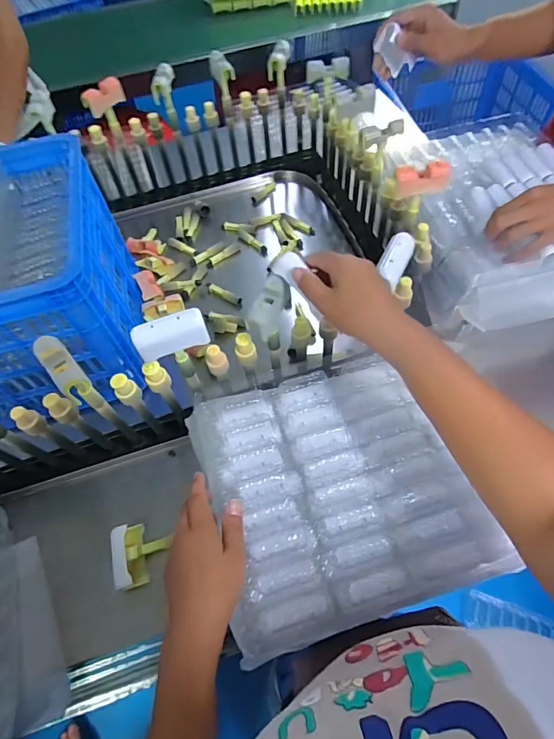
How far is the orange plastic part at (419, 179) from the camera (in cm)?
57.2
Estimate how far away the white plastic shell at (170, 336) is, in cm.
44.8
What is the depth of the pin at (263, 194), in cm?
94.9
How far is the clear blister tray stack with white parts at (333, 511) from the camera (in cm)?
47.3
